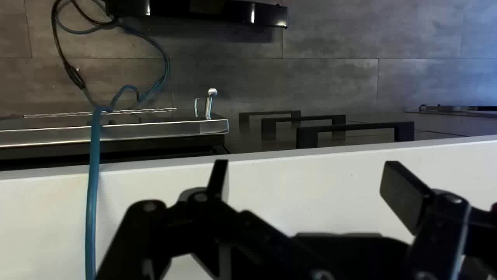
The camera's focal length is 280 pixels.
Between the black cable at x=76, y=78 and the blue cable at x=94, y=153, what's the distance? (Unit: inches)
42.0
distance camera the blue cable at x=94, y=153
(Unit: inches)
11.1
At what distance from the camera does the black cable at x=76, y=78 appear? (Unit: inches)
45.5
